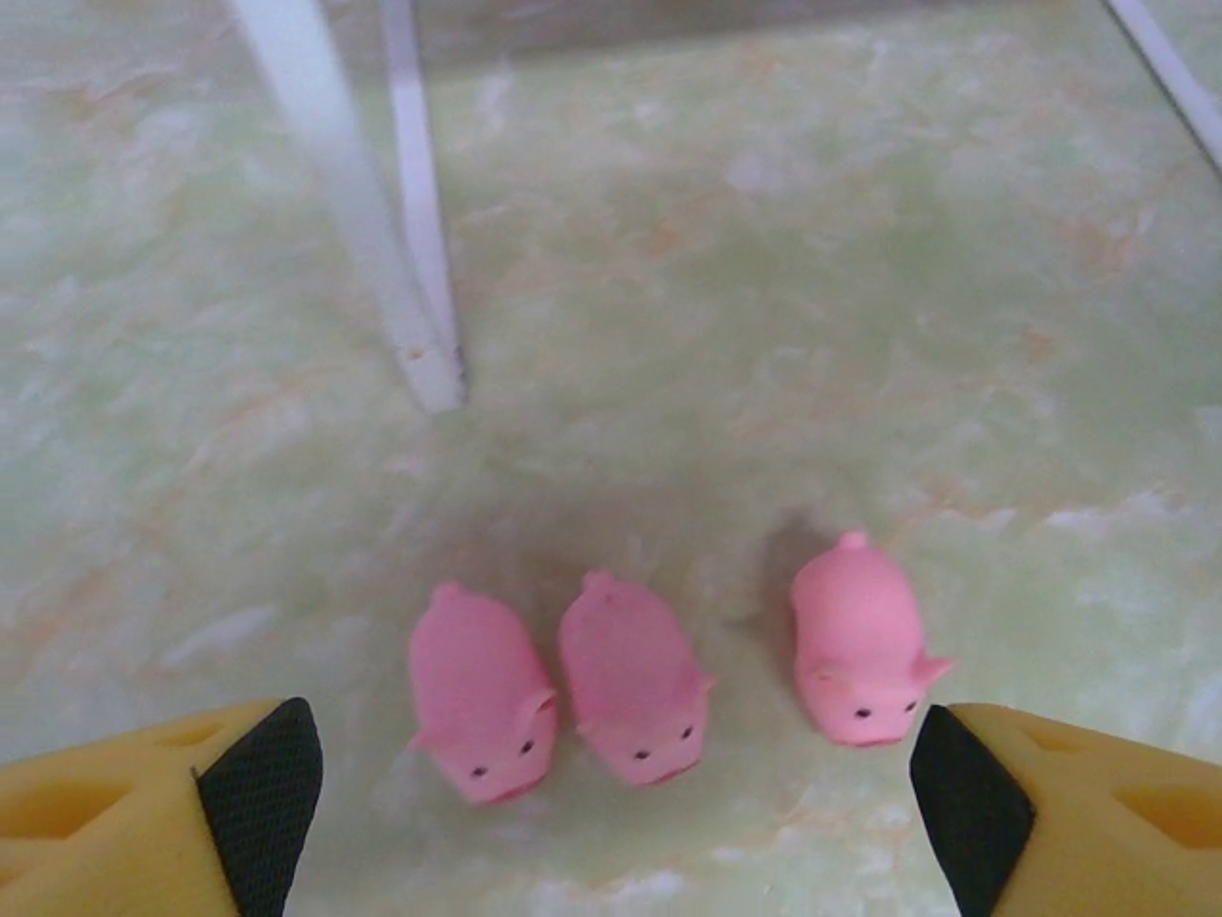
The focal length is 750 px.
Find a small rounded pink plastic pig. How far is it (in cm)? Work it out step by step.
Location: (863, 669)
Edges: (811, 562), (906, 732)
Size in pixels = √((906 − 811)² + (732 − 562)²) = 195 px
True size ≈ 4.4 cm
Distance from the camera = focal length × true size ÷ size in pixels = 750 × 4.4 ÷ 195 = 16.9 cm
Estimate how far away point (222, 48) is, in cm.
28.2
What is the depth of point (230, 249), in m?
0.244
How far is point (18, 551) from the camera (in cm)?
20.3
